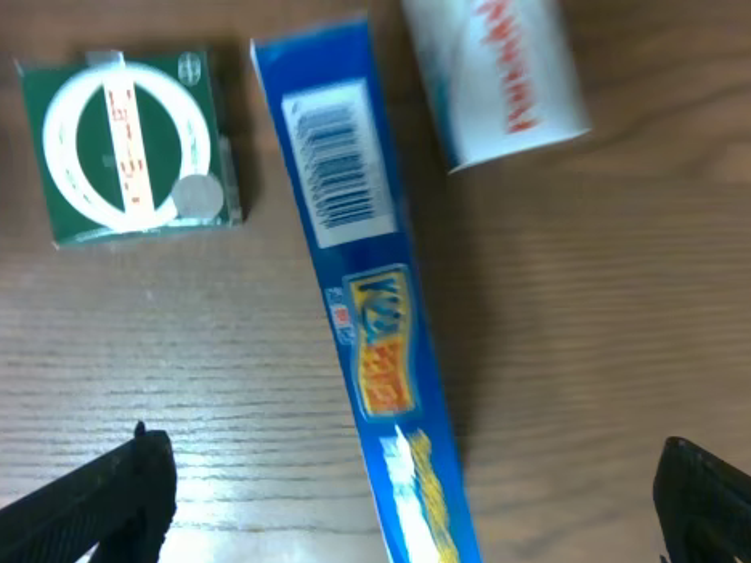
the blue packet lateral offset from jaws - 2.2 centimeters to the left
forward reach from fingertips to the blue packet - 5.4 centimeters
